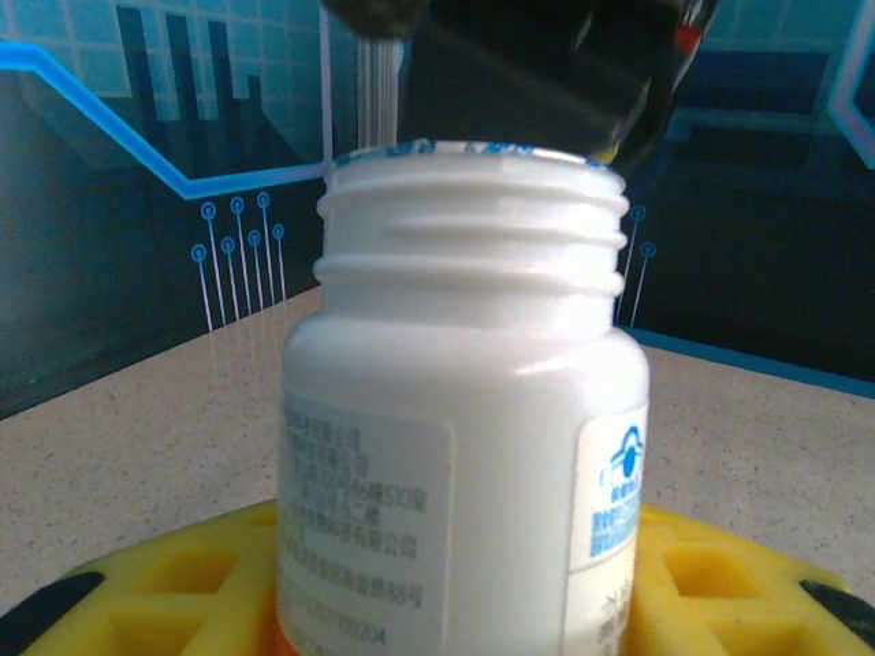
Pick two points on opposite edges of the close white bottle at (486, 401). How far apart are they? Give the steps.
True size ≈ 4.3 cm
Opposite edges: (282, 396), (648, 406)
Size in pixels = √((648 - 282)² + (406 - 396)²) = 366 px
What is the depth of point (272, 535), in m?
0.074
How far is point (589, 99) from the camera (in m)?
0.123
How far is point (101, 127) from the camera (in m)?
0.425
